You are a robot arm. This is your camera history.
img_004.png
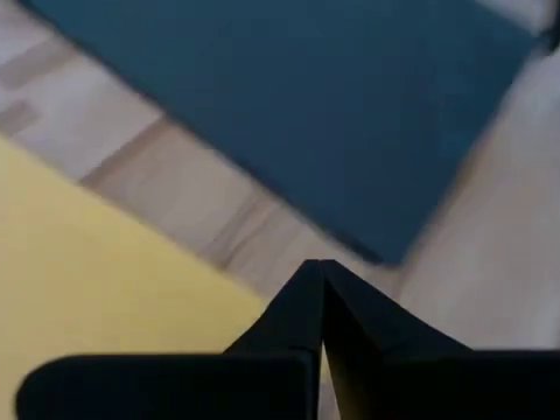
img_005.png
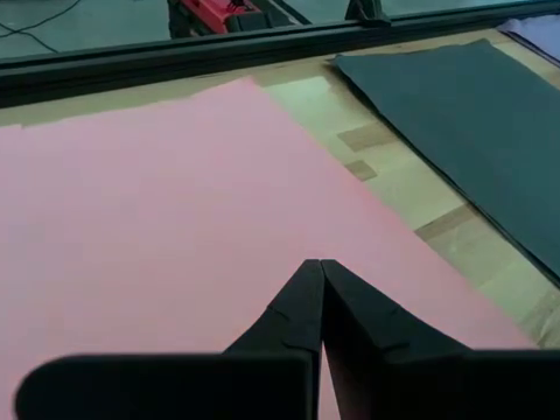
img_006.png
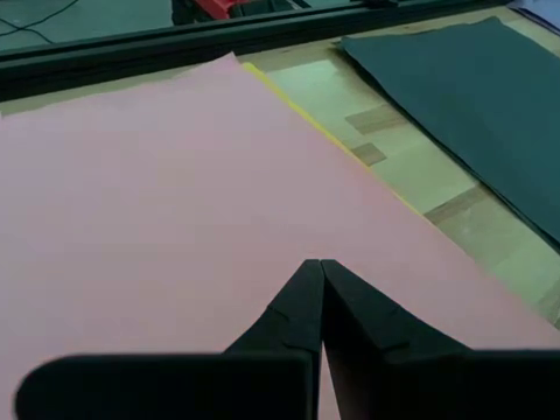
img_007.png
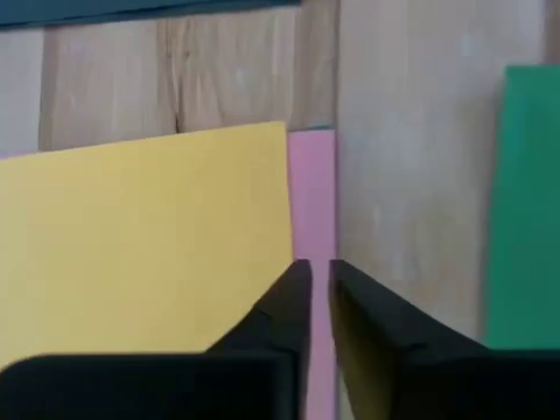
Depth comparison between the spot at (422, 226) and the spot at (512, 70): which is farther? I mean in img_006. Measured from the camera, the farther of the spot at (422, 226) and the spot at (512, 70) is the spot at (512, 70).
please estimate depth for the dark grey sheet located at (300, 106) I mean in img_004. The z-distance from the camera to the dark grey sheet located at (300, 106) is 21.4 cm.
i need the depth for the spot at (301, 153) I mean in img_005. The spot at (301, 153) appears at a camera distance of 24.1 cm.
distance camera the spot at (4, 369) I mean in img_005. The distance between the lens and the spot at (4, 369) is 13.6 cm.
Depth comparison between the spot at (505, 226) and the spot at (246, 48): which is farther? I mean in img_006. Of the spot at (505, 226) and the spot at (246, 48), the more remote from the camera is the spot at (246, 48).
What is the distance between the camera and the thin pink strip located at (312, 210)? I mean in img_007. Relative to the camera, the thin pink strip located at (312, 210) sits at a depth of 14.8 cm.
